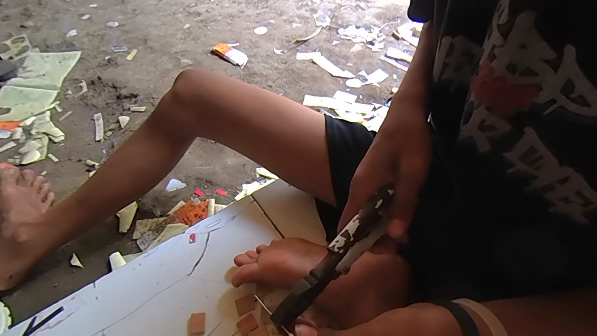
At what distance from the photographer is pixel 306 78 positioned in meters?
0.904

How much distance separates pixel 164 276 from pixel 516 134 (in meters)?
0.463

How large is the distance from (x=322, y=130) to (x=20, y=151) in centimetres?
85.4

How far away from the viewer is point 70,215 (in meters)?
0.507

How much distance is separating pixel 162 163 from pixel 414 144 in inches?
17.10

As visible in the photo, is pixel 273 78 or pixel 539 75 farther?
pixel 273 78

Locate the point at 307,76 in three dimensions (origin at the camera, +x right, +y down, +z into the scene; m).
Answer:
(0.029, -0.280, 0.909)

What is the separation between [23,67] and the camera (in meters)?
1.013

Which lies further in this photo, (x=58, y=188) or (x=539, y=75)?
(x=58, y=188)

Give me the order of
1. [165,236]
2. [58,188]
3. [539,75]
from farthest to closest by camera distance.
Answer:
[58,188] > [165,236] > [539,75]

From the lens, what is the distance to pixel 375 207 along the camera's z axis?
0.887 ft

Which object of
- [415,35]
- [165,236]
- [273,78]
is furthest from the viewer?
[415,35]

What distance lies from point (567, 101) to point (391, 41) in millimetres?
919

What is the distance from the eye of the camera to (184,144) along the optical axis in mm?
521

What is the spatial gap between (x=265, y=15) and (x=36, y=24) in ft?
2.981

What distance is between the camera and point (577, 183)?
0.215m

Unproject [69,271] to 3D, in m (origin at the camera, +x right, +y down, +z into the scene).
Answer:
(-0.429, 0.195, 0.554)

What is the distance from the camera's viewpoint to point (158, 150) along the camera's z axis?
0.518 metres

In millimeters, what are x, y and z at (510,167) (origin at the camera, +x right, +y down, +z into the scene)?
(189, -1, 263)

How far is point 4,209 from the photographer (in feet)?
1.791

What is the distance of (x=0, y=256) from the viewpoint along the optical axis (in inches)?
19.84

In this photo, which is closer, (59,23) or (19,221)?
(19,221)

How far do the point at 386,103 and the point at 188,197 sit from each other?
22.87 inches
